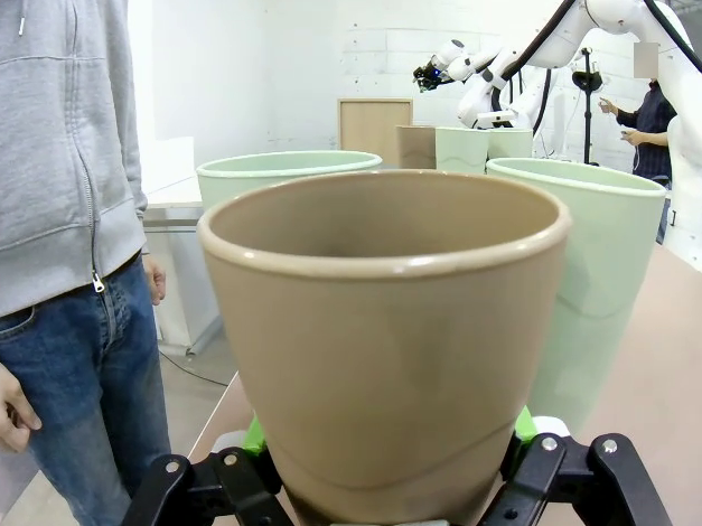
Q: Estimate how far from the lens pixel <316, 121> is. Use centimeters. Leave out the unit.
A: 342.8
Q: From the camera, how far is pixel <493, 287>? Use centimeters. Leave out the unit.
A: 5.5
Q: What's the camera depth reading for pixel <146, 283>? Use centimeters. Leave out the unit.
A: 56.5
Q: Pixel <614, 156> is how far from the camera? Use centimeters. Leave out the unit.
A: 299.6
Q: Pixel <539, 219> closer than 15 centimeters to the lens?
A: Yes
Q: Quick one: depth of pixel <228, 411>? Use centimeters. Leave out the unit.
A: 25.0
